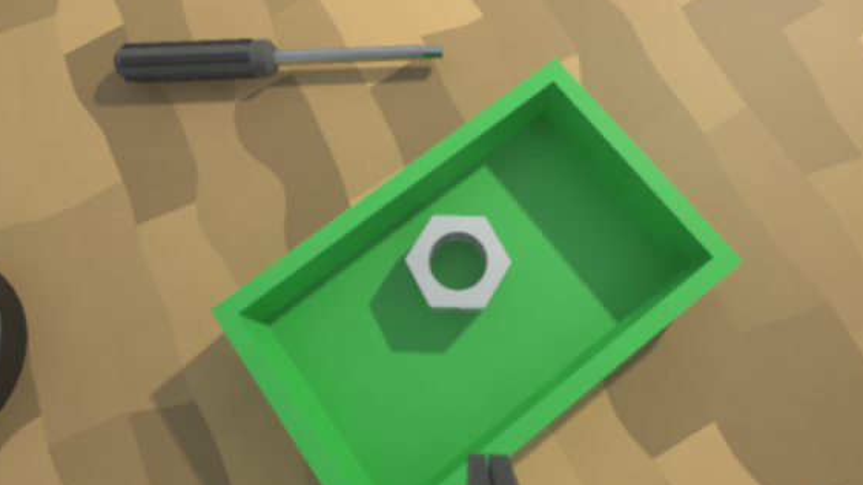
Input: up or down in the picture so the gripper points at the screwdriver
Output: up
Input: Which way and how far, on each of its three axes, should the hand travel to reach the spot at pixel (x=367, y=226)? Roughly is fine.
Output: left 36 millimetres; up 12 millimetres; forward 158 millimetres
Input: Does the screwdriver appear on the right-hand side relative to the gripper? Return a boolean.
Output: false
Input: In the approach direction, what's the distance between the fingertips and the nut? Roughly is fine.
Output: around 160 millimetres
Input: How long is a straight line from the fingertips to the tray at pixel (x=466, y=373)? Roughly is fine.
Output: around 163 millimetres
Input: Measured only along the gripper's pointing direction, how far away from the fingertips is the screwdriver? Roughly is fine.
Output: around 201 millimetres
